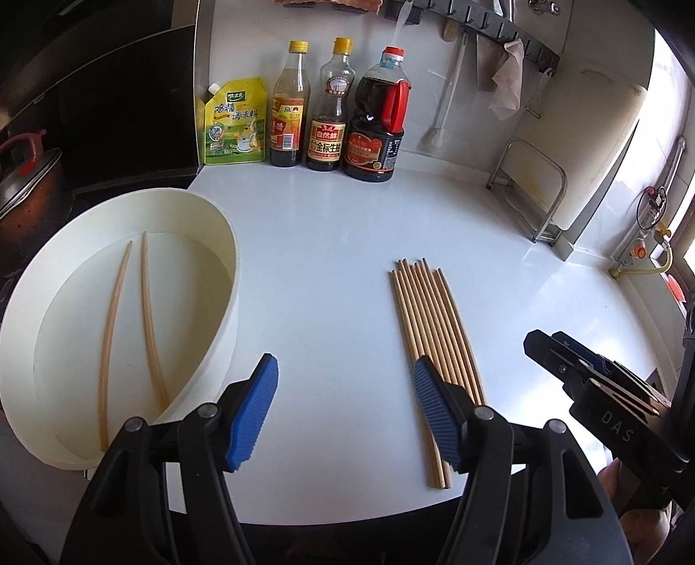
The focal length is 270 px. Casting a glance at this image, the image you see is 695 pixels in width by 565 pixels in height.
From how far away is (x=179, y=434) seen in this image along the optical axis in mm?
57

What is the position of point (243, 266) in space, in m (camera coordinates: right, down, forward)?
(-0.120, -0.018, 0.293)

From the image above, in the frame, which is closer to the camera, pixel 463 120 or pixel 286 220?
pixel 286 220

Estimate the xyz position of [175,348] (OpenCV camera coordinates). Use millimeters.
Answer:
(-144, 54, 187)

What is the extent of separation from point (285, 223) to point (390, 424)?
0.283 m

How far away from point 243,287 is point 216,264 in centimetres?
3.9

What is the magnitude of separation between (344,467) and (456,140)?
0.644 meters

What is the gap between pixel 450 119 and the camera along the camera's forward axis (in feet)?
1.600

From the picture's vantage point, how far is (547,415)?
8.59 inches

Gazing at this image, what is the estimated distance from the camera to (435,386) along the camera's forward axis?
0.295 ft

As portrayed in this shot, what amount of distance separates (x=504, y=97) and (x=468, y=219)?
28.0cm

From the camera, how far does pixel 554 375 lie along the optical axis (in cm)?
12.1

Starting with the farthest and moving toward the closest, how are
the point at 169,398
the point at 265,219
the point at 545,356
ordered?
the point at 265,219, the point at 169,398, the point at 545,356

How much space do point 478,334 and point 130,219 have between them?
0.445 metres

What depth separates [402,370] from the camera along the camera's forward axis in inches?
9.41

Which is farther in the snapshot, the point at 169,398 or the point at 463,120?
the point at 463,120

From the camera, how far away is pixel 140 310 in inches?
7.87

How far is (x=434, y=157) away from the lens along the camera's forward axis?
0.557 meters

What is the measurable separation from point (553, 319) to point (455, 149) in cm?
43.3

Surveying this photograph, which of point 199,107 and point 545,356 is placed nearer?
point 545,356

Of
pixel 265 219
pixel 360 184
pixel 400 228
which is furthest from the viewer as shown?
pixel 360 184

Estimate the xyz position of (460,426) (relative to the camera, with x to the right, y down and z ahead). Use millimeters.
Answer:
(34, 43, 68)

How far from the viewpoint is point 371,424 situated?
201 millimetres
